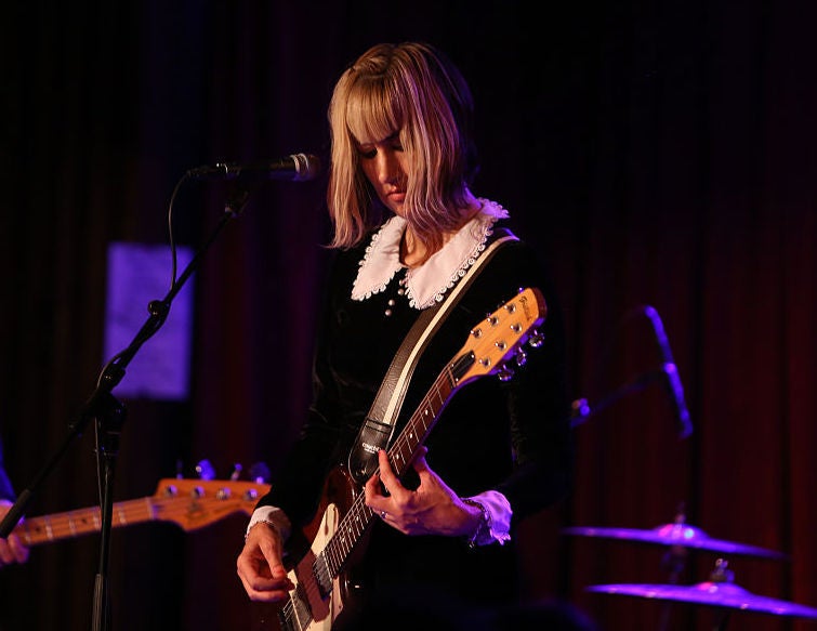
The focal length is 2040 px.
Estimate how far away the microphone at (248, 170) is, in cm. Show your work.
Edges: (189, 170), (318, 169)
Real size parallel to the image plane ≈ 30.1 cm
Size in the image = √((318 - 189)² + (170 - 169)²) = 129 px
Distance from the camera = focal length · real size / size in the image = 2040 · 30.1 / 129 = 476.0 cm
